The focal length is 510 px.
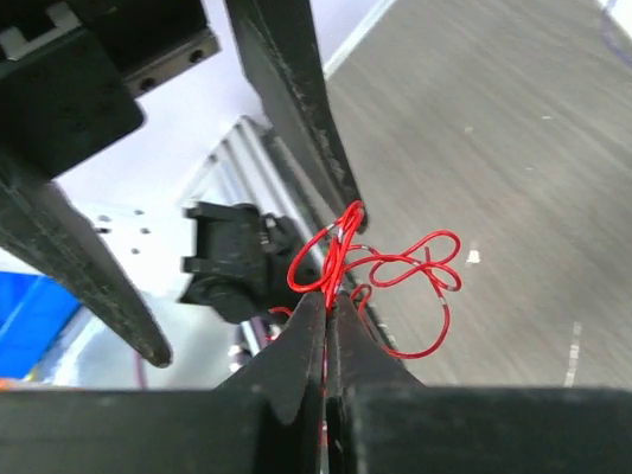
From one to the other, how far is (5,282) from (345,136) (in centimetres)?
79.2

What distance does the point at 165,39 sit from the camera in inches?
6.77

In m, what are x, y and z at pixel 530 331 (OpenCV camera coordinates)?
(0.154, 0.068, 0.361)

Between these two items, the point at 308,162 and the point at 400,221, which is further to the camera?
the point at 400,221

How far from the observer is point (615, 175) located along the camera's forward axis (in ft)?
1.164

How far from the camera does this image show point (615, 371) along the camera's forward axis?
315 millimetres

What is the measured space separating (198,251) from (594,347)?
0.962ft

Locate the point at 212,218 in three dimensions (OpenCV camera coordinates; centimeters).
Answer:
(-8.4, -1.5, 42.6)

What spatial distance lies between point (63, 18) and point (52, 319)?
0.850m

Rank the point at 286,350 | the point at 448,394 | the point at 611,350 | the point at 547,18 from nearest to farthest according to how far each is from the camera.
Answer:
the point at 448,394 < the point at 286,350 < the point at 611,350 < the point at 547,18

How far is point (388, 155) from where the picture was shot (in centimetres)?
51.6

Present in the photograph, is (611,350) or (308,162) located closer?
(308,162)

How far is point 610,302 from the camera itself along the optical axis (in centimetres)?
33.1

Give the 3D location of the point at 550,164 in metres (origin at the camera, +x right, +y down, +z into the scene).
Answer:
(0.183, -0.057, 0.392)

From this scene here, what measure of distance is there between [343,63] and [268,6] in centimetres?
50.8

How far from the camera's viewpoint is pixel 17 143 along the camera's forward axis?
0.155 meters

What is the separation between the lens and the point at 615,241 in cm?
34.1

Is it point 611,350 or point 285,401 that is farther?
point 611,350

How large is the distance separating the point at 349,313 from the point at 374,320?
0.344 m

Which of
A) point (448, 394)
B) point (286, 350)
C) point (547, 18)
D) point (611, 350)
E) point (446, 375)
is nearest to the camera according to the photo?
point (448, 394)

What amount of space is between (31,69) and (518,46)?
16.59 inches

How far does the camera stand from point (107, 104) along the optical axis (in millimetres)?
164

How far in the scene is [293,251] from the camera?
1.783ft
